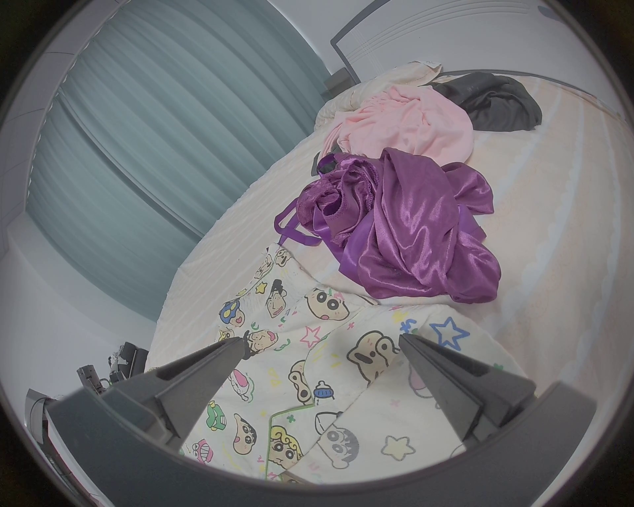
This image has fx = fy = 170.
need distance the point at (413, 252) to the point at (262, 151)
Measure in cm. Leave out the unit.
137.0
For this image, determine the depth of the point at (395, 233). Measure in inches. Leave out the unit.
5.2
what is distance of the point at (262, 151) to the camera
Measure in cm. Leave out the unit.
114.3
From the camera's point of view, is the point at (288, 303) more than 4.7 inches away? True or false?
true
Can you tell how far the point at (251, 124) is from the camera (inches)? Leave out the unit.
39.9
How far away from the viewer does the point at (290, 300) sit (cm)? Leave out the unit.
20.2
